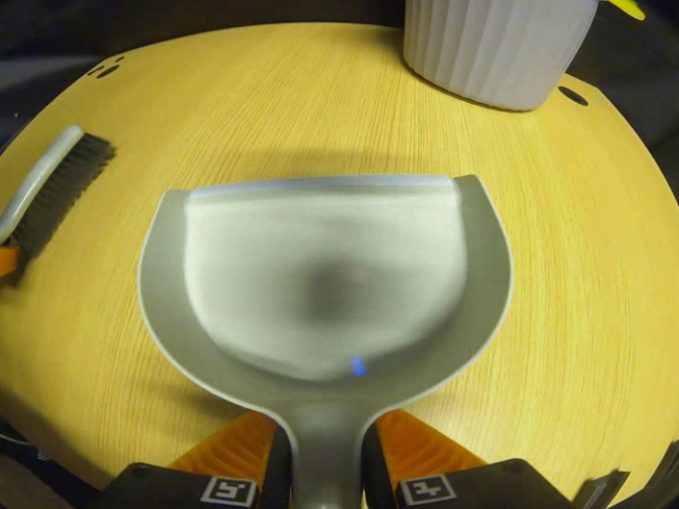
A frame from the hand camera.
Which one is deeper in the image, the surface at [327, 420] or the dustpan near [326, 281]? the dustpan near [326, 281]
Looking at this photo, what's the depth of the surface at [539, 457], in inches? 4.9 in
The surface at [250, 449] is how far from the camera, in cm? 8.6 cm
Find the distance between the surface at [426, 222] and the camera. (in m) 0.183 m
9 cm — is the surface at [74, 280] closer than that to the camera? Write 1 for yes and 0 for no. 0
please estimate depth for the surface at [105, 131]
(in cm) 26.8 cm
